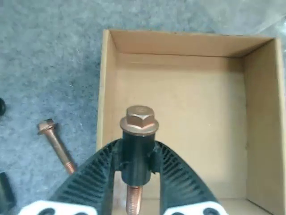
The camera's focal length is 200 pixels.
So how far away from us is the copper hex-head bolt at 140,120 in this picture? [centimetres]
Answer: about 10 cm
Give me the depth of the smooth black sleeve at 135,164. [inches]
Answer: about 4 in
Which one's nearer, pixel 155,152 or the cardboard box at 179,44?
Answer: pixel 155,152
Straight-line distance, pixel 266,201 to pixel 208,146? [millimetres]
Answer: about 67 mm
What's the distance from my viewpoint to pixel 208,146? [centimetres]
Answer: about 21 cm
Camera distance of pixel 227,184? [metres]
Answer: about 0.21 m
